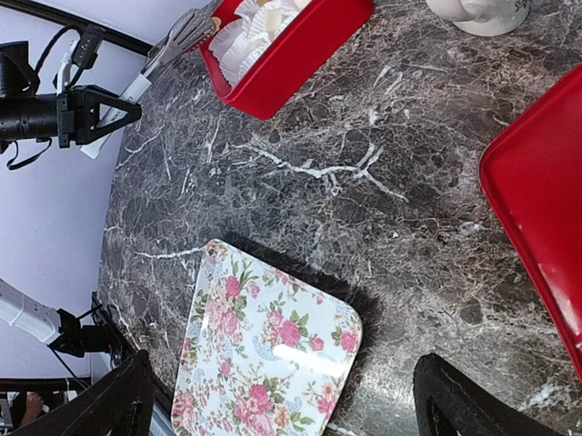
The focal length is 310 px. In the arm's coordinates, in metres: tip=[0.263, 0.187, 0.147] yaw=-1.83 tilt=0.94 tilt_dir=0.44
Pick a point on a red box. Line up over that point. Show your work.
Red box: pixel (326, 23)
Going straight down, the gripper lands at: (417, 325)
Gap right in the picture ≈ -0.035 m
Gap up in the picture ≈ 0.262 m
Picture right, in the arm's axes = (cos(yaw), sin(yaw)) = (cos(-1.83), sin(-1.83)) = (-0.256, -0.967)
Picture up, in the arm's axes = (-sin(yaw), cos(yaw)) = (0.967, -0.256)
Move = gap right × picture right + gap up × picture up = -0.035 × (-0.256, -0.967) + 0.262 × (0.967, -0.256) = (0.262, -0.033) m
New position = tip + move = (0.263, 0.187) + (0.262, -0.033) = (0.525, 0.154) m
Distance to move = √(0.262² + (-0.033)²) = 0.264 m
Lined up to begin with (within 0.02 m)? 0.264 ≥ 0.02, so no
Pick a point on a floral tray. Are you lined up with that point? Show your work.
Floral tray: pixel (271, 342)
Going straight down, the gripper lands at: (417, 325)
Gap right in the picture ≈ -0.139 m
Gap up in the picture ≈ -0.022 m
Picture right, in the arm's axes = (cos(yaw), sin(yaw)) = (cos(-1.83), sin(-1.83)) = (-0.256, -0.967)
Picture up, in the arm's axes = (-sin(yaw), cos(yaw)) = (0.967, -0.256)
Move = gap right × picture right + gap up × picture up = -0.139 × (-0.256, -0.967) + (-0.022) × (0.967, -0.256) = (0.014, 0.140) m
New position = tip + move = (0.263, 0.187) + (0.014, 0.140) = (0.277, 0.327) m
Distance to move = √(0.014² + 0.140²) = 0.141 m
Lined up (within 0.02 m)? 0.141 ≥ 0.02, so no
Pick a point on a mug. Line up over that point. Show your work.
Mug: pixel (497, 17)
Going straight down, the gripper lands at: (417, 325)
Gap right in the picture ≈ 0.104 m
Gap up in the picture ≈ 0.199 m
Picture right, in the arm's axes = (cos(yaw), sin(yaw)) = (cos(-1.83), sin(-1.83)) = (-0.256, -0.967)
Picture up, in the arm's axes = (-sin(yaw), cos(yaw)) = (0.967, -0.256)
Move = gap right × picture right + gap up × picture up = 0.104 × (-0.256, -0.967) + 0.199 × (0.967, -0.256) = (0.166, -0.152) m
New position = tip + move = (0.263, 0.187) + (0.166, -0.152) = (0.429, 0.035) m
Distance to move = √(0.166² + (-0.152)²) = 0.225 m
Lined up to begin with (within 0.02 m)? 0.225 ≥ 0.02, so no
